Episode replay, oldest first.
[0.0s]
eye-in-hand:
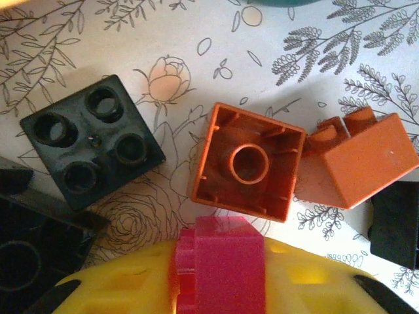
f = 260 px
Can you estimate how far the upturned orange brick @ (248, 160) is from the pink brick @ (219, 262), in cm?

Around 3.9 cm.

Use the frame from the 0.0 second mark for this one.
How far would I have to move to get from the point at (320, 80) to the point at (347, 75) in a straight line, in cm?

I'd say 1.5 cm.

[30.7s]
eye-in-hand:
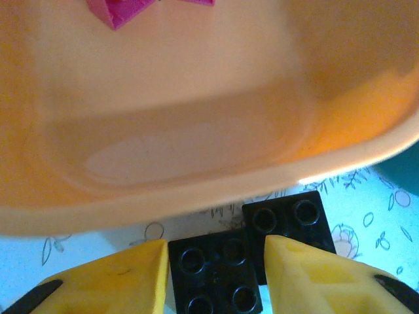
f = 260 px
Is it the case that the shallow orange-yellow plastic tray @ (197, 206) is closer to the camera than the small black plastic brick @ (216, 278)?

Yes

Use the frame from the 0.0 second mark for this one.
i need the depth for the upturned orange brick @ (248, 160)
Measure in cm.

9.2 cm.

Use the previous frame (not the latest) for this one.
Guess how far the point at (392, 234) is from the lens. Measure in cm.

Somewhere near 9.8 cm.

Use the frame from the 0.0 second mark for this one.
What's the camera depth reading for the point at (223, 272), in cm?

6.6 cm, roughly.

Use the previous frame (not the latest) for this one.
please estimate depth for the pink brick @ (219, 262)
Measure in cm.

Approximately 6.6 cm.

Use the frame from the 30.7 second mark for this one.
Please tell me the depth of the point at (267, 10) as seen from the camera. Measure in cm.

Somewhere near 15.1 cm.

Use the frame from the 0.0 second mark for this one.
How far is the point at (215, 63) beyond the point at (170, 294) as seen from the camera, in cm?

3.0 cm farther.

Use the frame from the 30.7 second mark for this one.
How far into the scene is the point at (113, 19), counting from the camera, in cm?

The depth is 13.1 cm.

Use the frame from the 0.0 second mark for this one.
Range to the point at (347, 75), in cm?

It's roughly 11.5 cm from the lens.

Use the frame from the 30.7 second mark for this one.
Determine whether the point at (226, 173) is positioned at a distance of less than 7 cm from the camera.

No

